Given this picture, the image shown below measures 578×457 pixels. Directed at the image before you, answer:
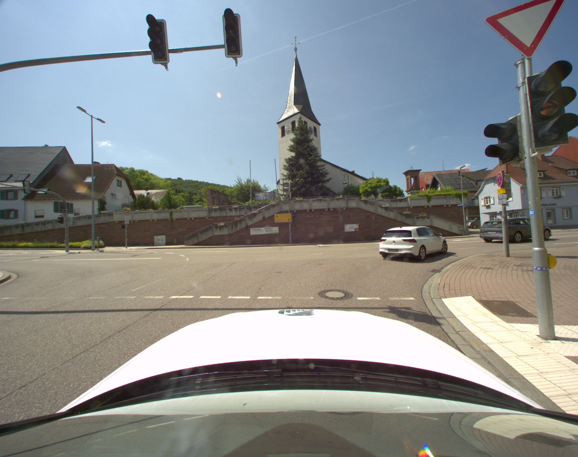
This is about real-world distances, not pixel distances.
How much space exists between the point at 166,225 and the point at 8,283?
23750 mm

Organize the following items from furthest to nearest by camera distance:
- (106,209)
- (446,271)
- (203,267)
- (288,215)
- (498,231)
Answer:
(106,209) > (288,215) > (498,231) > (203,267) > (446,271)

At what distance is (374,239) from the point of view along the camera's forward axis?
25602mm

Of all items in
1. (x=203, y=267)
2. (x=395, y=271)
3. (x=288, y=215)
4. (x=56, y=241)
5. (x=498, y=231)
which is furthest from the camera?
(x=56, y=241)

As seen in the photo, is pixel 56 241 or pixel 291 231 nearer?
pixel 291 231

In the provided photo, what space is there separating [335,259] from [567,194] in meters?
38.1

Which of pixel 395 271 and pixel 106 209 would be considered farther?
pixel 106 209

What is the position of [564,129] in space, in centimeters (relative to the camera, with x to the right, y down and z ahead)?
(315, -111, 251)

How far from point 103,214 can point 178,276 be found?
3072 centimetres

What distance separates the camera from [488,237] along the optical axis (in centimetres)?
1457

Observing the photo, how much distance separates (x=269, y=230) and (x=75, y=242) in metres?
26.3

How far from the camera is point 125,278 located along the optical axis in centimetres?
735

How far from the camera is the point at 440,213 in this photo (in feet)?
94.8

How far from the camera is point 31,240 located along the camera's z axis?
28633 millimetres

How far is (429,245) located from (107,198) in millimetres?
44909

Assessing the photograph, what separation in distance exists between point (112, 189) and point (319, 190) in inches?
1369

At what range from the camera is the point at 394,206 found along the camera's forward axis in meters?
28.9

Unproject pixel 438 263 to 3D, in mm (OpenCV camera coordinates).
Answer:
(5674, 1383, 8405)

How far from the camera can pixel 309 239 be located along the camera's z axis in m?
26.5

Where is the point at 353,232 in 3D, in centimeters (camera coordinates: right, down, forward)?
(740, 59, 2643)

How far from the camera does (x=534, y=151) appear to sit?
2.71 metres

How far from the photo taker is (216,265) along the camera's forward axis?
9811 mm

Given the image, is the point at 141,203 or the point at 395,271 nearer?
the point at 395,271
